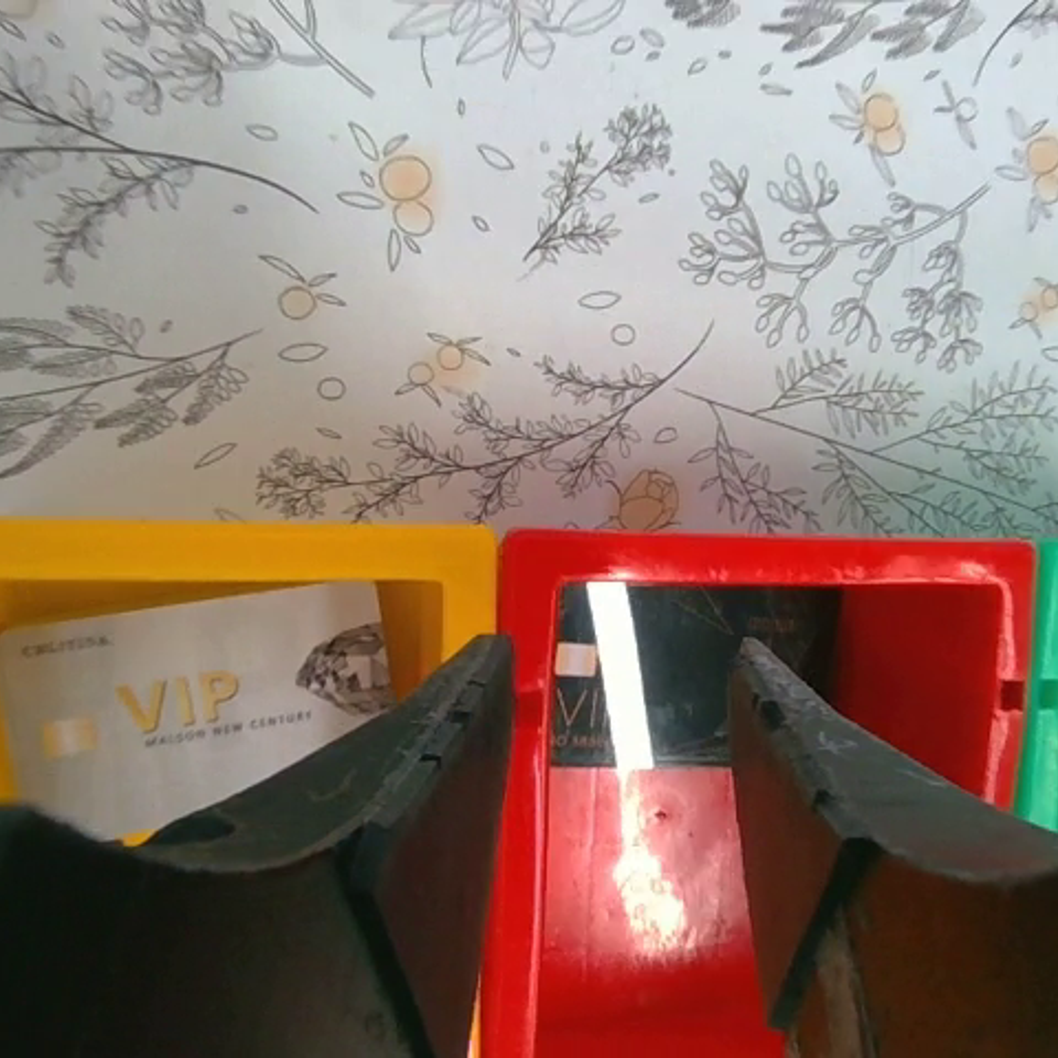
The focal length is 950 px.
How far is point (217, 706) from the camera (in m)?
0.228
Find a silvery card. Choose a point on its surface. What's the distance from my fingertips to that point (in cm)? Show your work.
Where the fingertips would meet: at (616, 658), depth ≈ 14.9 cm
Silvery card: at (162, 704), depth ≈ 22.4 cm
Forward = object depth - fingertip depth = 22.4 - 14.9 = 7.5 cm
Right of the fingertips ≈ -10.9 cm
Down from the fingertips ≈ 2.1 cm
Distance = √(forward² + right² + down²) = √(7.5² + (-10.9)² + 2.1²) = 13.4 cm
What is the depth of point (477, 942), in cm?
11.3
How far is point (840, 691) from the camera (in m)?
0.264
